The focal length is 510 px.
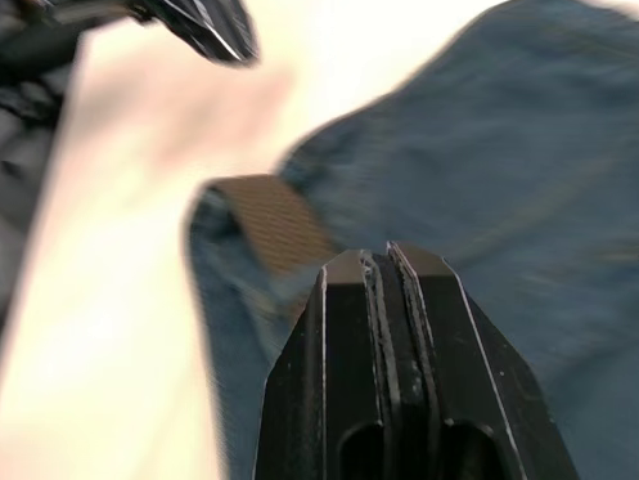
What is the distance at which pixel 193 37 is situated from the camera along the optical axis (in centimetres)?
23.9

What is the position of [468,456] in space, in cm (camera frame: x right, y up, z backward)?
(1.7, -2.4, -5.7)

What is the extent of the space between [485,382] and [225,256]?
20.4 cm

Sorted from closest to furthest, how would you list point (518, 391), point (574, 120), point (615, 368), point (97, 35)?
1. point (518, 391)
2. point (615, 368)
3. point (574, 120)
4. point (97, 35)

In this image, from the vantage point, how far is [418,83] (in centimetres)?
31.6

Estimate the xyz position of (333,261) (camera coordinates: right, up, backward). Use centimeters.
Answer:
(0.2, -0.3, -8.0)

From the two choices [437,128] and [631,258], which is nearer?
[631,258]

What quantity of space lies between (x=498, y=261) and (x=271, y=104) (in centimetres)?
22.7

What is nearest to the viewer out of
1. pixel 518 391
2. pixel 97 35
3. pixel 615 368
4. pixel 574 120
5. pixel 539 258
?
pixel 518 391

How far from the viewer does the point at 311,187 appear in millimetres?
271

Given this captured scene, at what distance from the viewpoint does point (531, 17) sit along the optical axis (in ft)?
1.01

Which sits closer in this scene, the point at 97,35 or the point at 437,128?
the point at 437,128

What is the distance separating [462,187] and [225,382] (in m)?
0.15

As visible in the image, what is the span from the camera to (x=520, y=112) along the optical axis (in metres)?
0.27

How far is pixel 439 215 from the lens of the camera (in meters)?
0.25

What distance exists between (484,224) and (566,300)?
5.5 centimetres

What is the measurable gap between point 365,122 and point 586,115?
0.12m

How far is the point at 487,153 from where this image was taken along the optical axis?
0.26 m

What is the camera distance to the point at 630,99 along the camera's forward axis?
247 millimetres

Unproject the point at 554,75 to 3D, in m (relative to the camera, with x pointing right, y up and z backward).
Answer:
(0.135, 0.094, -0.277)

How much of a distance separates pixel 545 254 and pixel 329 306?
171 mm

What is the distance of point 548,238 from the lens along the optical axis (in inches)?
8.50

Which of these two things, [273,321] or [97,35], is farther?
[97,35]
